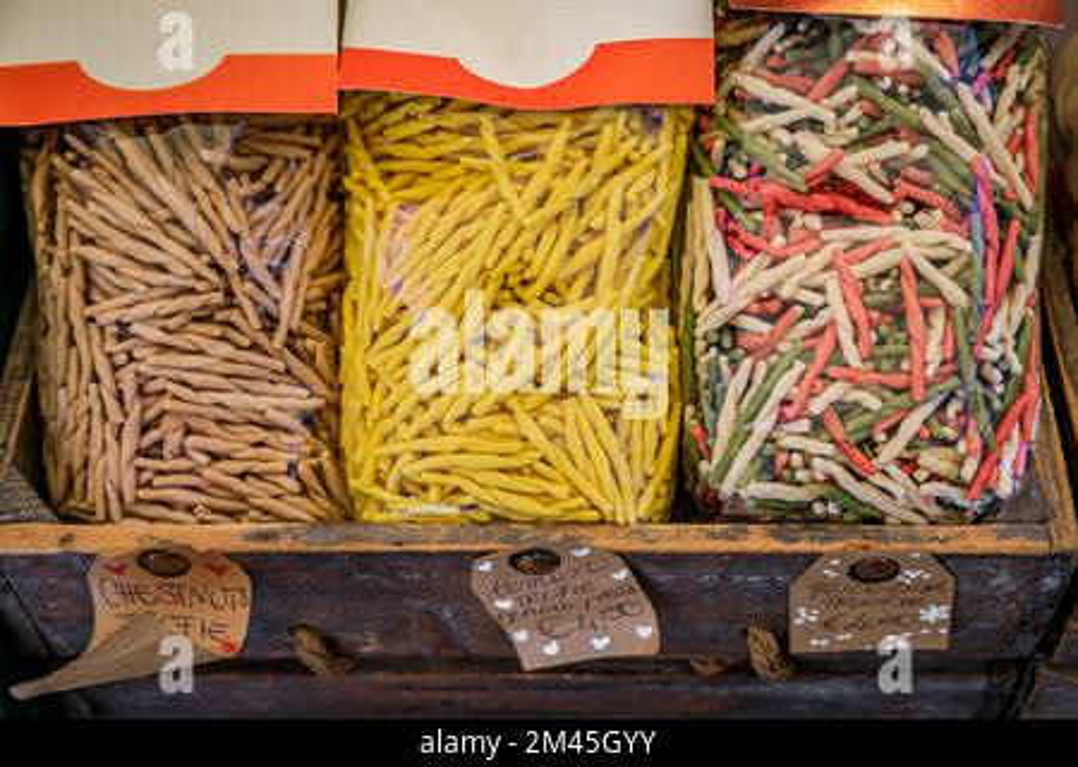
How far does the white pasta piece @ (762, 427) extend at its longest? [mm] -> Around 54 mm long.
Guess how far the sign with black ink writing @ (566, 605) is from the lens. [mm] -> 788 mm or so.
Jaw opening for the yellow lemon pasta @ (509, 310)? [mm] -> 116 mm or so.
Could you tell me how long the pointed paper tag @ (154, 617) is in the real world? [mm] -> I'd guess 96 mm.
Looking at the picture, what's the actual width of the white pasta piece @ (762, 427)? [mm] -> I'd estimate 6 mm.
So how long's the sign with black ink writing @ (566, 605)? [mm] -> 69 mm.
What's the camera depth reading for the yellow lemon pasta @ (509, 310)? [mm] -> The camera is 783 mm from the yellow lemon pasta @ (509, 310).
